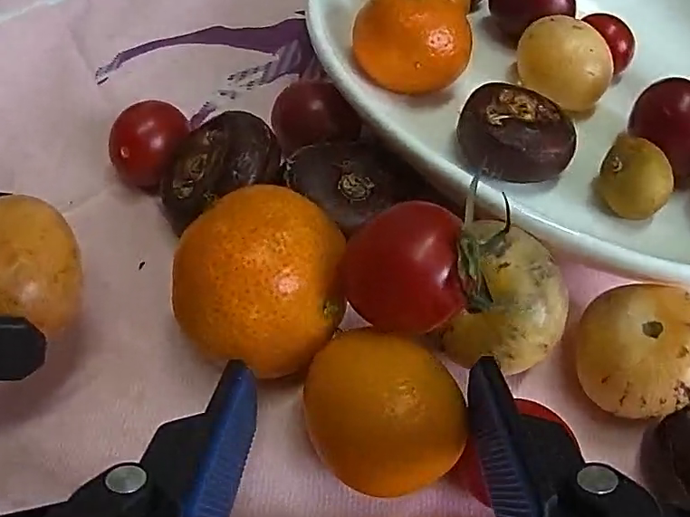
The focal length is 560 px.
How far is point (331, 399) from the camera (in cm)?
11.5
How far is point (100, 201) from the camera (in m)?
0.178
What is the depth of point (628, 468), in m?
0.133
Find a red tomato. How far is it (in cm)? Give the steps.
Pixel: (397, 272)
Endpoints: (399, 204), (405, 333)
Span in pixels = √((405 - 399)² + (333 - 204)²) = 129 px
True span ≈ 2.8 cm
Distance from the camera = focal length × true span / span in pixels = 560 × 2.8 / 129 = 12.2 cm
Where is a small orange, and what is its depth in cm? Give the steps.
Pixel: (407, 39)
Endpoints: (354, 24), (468, 60)
Span in pixels = √((468 - 354)² + (60 - 24)²) = 120 px
True span ≈ 4.4 cm
Distance from the camera = focal length × true span / span in pixels = 560 × 4.4 / 120 = 20.5 cm
